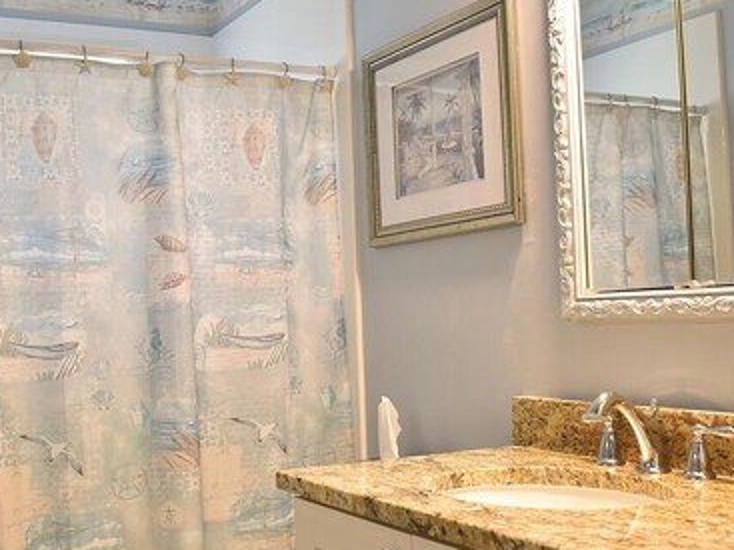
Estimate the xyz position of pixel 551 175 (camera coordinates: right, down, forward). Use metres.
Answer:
(0.38, -0.20, 2.02)

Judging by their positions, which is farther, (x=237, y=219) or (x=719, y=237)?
(x=237, y=219)

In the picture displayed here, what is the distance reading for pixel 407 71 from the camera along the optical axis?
8.06 ft

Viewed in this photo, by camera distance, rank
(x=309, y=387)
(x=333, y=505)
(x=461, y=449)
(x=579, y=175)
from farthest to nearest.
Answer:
(x=309, y=387) → (x=461, y=449) → (x=579, y=175) → (x=333, y=505)

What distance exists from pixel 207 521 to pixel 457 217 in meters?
1.06

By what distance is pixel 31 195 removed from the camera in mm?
2404

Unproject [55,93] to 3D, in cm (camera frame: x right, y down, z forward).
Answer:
(-79, -46, 245)

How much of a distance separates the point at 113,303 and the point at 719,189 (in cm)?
150

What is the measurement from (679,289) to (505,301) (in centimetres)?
50

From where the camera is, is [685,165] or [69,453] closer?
[685,165]

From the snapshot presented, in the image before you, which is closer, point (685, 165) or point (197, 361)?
point (685, 165)

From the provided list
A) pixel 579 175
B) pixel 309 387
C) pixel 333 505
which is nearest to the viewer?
pixel 333 505

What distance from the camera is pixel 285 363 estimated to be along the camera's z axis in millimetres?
2662

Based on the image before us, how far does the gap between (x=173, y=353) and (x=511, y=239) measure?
952 mm

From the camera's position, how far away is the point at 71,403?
241cm

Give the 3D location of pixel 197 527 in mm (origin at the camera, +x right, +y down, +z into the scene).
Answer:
(-449, 666, 2518)

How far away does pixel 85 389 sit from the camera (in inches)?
95.6

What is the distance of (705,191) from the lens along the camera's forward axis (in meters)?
1.68

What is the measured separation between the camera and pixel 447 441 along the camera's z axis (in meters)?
2.34

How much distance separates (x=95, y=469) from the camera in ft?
7.98

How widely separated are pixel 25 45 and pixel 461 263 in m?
1.20

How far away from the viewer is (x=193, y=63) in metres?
2.60

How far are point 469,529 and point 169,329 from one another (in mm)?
1408
